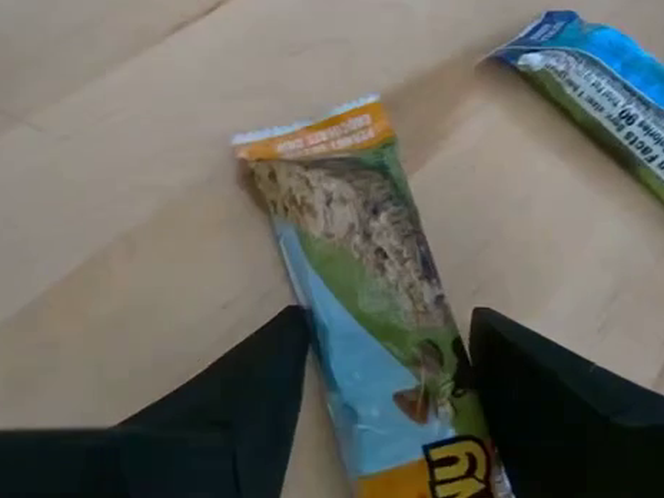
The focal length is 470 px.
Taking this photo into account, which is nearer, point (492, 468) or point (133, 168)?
point (492, 468)

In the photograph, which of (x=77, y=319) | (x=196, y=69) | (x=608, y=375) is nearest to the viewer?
(x=608, y=375)

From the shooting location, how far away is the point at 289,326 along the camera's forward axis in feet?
0.31

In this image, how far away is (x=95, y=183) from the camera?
10.3 cm

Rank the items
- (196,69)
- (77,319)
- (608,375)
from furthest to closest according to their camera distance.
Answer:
(196,69) > (77,319) > (608,375)

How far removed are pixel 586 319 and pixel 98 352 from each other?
0.11 meters

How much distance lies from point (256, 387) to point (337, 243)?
3.3cm

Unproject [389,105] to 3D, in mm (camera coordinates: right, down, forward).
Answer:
(15, -37, 119)

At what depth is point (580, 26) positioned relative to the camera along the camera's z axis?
0.428 feet

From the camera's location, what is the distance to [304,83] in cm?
11.8

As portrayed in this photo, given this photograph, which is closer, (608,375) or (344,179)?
(608,375)

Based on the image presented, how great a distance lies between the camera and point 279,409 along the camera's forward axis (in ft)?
0.27

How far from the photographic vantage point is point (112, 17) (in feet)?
0.39

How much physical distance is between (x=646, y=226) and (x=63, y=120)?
0.476ft

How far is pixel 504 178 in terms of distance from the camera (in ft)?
0.38

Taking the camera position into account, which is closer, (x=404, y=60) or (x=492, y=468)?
(x=492, y=468)

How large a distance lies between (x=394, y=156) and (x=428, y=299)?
0.101ft

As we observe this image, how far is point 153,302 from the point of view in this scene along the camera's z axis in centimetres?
9.7

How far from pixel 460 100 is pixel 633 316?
69mm

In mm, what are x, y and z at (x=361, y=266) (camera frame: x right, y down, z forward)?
(6, 3, 91)

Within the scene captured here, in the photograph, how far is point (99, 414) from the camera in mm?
89

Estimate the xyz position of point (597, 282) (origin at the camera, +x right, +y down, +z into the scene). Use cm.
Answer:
(6.4, 0.8, 11.0)

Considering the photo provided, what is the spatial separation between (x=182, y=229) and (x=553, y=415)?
7.9 centimetres
